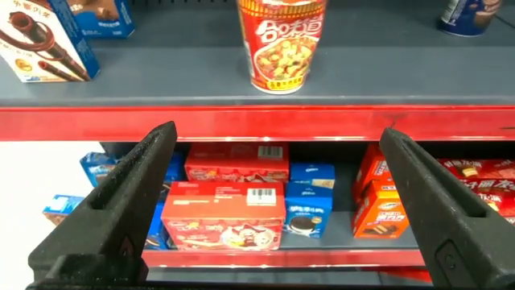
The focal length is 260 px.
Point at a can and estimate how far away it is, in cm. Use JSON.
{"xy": [467, 16], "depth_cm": 37.7}
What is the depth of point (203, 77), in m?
0.316
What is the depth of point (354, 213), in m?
0.628
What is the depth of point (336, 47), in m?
0.368
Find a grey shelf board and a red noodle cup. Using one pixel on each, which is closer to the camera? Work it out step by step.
Grey shelf board: at (389, 61), depth ≈ 34.3 cm
Red noodle cup: at (282, 22), depth ≈ 23.9 cm
Comparison: 23.9 < 34.3
Closer: red noodle cup
